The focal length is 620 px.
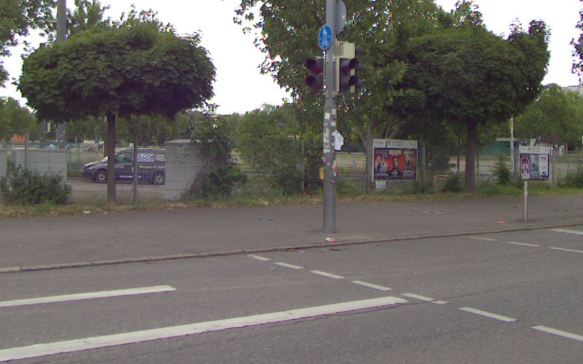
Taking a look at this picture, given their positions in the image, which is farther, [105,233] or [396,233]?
[396,233]

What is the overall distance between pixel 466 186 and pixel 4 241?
50.3 feet

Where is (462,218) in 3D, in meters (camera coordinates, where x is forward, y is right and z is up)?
(13.81, 3.49, -0.70)

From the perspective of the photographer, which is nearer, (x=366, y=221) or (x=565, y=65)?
(x=366, y=221)

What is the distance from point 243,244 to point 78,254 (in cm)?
258

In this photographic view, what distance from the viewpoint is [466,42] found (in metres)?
18.4

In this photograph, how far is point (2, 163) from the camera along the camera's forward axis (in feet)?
39.2

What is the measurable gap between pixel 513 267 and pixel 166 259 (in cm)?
446

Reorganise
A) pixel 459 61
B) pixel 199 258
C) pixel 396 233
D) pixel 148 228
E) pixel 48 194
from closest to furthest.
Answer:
pixel 199 258
pixel 148 228
pixel 396 233
pixel 48 194
pixel 459 61

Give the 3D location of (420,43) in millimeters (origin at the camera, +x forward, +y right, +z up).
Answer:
(19073, 3729, 3952)

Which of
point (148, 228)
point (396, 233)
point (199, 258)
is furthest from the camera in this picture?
point (396, 233)

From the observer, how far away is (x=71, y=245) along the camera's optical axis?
26.9ft

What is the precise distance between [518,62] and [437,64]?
2.09 meters

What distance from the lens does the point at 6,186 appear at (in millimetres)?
11585

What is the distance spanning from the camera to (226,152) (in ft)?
50.3

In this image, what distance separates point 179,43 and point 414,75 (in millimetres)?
8330

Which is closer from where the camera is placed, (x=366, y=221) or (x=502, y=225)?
(x=366, y=221)

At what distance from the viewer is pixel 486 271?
827 cm

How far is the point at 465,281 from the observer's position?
751cm

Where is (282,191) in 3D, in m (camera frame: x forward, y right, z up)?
(15.91, -0.28, -0.23)

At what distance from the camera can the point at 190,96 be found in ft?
44.0

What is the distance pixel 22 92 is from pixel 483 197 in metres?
12.3

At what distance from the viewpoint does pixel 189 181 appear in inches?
583
